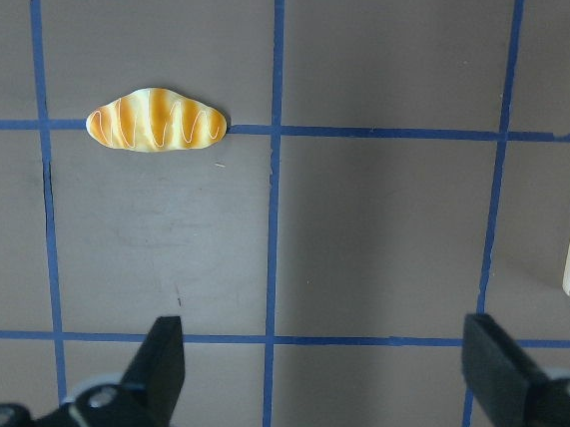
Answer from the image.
### What's the camera's distance to the spot at (417, 213)? (in inches) Roughly is fine.
20 inches.

### What's the camera's distance to the spot at (10, 295)? (in inches) Roughly is fine.
20 inches.

### What's the camera's distance to the spot at (218, 404)? (in inches) Roughly is fine.
22 inches.

